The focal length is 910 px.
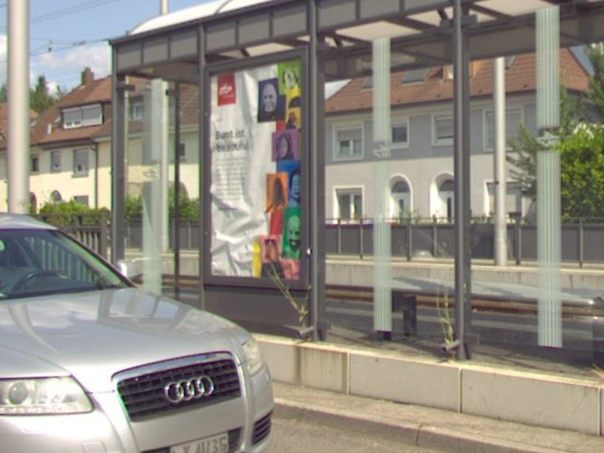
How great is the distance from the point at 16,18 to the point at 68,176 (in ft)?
159

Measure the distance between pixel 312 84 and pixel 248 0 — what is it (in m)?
1.29

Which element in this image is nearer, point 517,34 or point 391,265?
point 391,265

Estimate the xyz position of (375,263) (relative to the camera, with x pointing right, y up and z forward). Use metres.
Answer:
(0.54, -0.26, 6.59)

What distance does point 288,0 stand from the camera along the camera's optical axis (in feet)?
23.6

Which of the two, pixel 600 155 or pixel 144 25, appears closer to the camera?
pixel 144 25

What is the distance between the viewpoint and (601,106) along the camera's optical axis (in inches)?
1282

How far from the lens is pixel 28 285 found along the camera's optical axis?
212 inches

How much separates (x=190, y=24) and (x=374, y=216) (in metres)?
2.76

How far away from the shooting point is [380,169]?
6596 millimetres

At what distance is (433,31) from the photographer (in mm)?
8398

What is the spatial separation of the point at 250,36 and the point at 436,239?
41.8 ft

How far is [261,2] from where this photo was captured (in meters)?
7.39

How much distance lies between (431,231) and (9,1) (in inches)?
448

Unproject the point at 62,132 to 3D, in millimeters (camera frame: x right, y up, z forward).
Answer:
(-15207, 5930, 59721)

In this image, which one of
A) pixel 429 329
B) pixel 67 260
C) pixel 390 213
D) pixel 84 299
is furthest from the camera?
pixel 429 329

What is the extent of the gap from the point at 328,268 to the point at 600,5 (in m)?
3.02

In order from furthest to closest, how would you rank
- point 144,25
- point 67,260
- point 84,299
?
point 144,25, point 67,260, point 84,299

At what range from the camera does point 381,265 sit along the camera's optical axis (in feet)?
21.6

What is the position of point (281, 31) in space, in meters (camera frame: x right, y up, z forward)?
(-0.15, 1.52, 7.32)

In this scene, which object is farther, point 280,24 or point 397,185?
point 280,24

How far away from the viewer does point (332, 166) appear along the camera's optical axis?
723 cm

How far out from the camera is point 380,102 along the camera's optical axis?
257 inches
